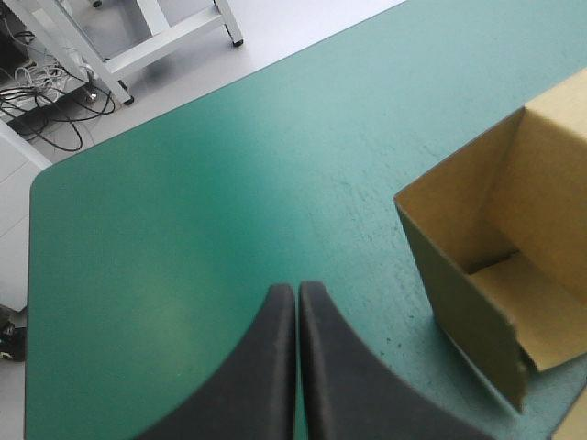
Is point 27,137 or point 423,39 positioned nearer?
point 423,39

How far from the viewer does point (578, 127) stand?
27.0cm

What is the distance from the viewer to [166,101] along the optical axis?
2.14 m

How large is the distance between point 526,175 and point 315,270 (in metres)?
0.23

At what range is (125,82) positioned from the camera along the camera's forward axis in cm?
231.3

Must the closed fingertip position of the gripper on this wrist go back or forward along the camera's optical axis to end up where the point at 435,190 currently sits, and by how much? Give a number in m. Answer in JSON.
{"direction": "forward", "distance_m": 0.192}

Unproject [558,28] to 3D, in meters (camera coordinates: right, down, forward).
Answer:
(0.336, -0.212, 0.575)

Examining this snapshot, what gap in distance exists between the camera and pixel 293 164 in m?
0.57

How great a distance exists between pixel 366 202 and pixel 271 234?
116mm

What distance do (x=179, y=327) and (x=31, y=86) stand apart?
2036mm

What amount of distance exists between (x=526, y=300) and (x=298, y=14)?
207.4 cm

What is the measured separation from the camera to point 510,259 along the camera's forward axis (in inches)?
16.69

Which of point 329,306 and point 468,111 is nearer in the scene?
point 329,306

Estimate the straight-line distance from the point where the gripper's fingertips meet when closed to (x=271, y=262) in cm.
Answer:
38.8

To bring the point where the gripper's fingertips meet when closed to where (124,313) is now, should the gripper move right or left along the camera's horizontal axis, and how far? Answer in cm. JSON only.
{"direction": "left", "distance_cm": 19.1}

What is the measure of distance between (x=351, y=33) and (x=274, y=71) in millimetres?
129

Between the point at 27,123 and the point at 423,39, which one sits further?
the point at 27,123

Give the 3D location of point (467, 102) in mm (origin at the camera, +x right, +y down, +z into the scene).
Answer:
(214, -115, 551)

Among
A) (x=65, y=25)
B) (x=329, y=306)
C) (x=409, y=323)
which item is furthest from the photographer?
(x=65, y=25)

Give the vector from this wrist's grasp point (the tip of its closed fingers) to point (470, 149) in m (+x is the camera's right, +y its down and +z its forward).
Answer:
(0.117, -0.063, 0.180)

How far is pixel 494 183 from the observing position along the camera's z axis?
34.1 centimetres

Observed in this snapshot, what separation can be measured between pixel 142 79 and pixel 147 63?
0.725 feet

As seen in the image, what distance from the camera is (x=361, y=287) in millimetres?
459

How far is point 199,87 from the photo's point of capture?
2.13 m

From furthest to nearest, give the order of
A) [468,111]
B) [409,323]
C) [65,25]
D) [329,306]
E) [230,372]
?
[65,25]
[468,111]
[409,323]
[329,306]
[230,372]

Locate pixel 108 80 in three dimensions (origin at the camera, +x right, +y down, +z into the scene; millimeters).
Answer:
(-826, -536, 2084)

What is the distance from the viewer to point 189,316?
49.7 cm
